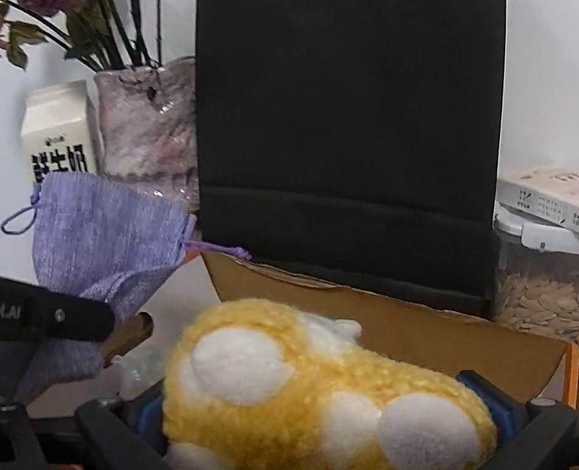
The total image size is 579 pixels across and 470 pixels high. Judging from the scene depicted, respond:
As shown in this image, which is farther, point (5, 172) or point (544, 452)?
point (5, 172)

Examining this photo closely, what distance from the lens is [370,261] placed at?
0.36m

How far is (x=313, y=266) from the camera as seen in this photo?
38.7 cm

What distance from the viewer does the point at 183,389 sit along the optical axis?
94 millimetres

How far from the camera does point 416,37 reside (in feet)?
0.93

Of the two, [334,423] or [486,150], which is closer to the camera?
[334,423]

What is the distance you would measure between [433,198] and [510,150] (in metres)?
0.13

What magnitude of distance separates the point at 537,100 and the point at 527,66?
33 millimetres

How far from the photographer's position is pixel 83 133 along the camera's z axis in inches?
16.03

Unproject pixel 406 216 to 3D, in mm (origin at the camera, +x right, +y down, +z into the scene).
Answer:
(86, -14, 336)

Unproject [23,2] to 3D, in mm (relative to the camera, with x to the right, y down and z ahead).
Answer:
(-220, -192, 297)

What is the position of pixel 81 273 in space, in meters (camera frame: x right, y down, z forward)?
(-0.095, 0.016, 0.196)

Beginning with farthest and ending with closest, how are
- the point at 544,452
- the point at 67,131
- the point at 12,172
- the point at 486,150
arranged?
the point at 12,172, the point at 67,131, the point at 486,150, the point at 544,452

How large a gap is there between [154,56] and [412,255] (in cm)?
28.6

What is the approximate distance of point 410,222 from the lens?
0.34 metres

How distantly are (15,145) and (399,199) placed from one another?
2.130 ft

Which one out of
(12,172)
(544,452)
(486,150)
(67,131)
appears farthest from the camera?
(12,172)

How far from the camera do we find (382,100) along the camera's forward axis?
1.023 ft

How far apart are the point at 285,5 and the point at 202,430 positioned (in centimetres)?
31.6

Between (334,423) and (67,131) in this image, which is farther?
(67,131)

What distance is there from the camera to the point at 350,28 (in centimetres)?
30.4

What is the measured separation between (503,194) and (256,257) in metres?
0.22

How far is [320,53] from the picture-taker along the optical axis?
321 millimetres
